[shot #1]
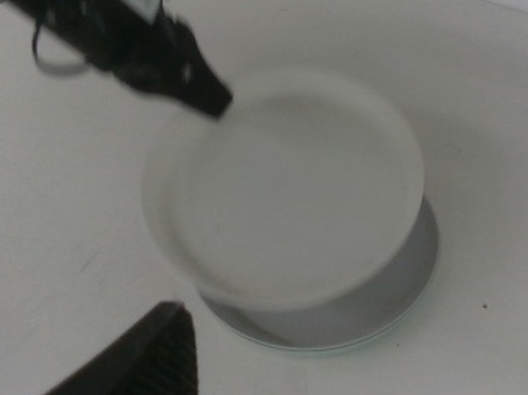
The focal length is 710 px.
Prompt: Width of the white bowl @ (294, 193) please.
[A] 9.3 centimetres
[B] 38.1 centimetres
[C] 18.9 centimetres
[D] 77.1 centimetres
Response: C

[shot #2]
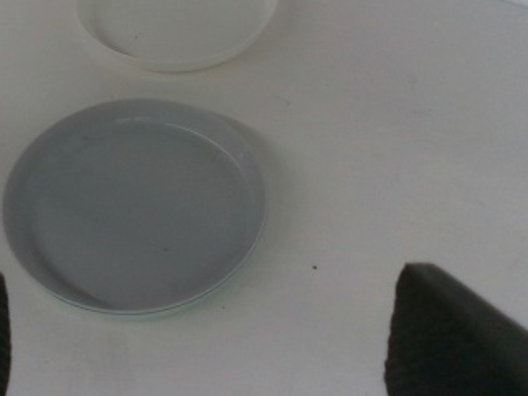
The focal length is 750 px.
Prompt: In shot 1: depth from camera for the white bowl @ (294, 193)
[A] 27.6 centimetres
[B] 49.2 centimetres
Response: B

